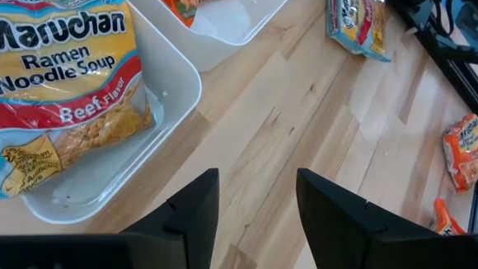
What translation, sideways and vertical only, points the jaws at the yellow-blue Maruchan beef packet @ (x=356, y=4)? Reply in plain English. The in-plane displacement between the gripper axis and the yellow-blue Maruchan beef packet @ (x=356, y=4) amounts to 18.6 centimeters to the right and 10.6 centimeters up.
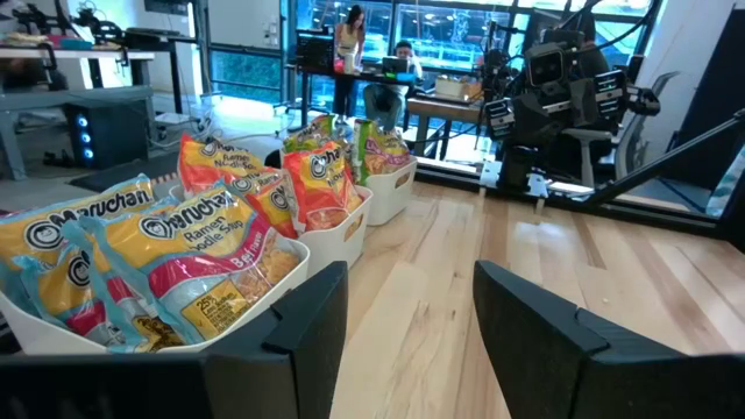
What translation, sideways and vertical only, points the jaws at the yellow-blue Maruchan beef packet @ (x=63, y=296)? Reply in plain English. The in-plane displacement between the gripper axis and the yellow-blue Maruchan beef packet @ (x=63, y=296) amounts to 21.9 centimeters to the left and 8.1 centimeters down.
